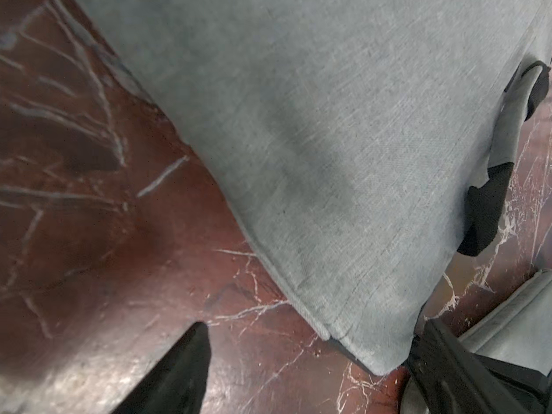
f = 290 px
offset fingertips→the grey fabric seen at (326, 36), gripper frame, all three axes Answer: Right 0 inches, up 3 inches and forward 2 inches.
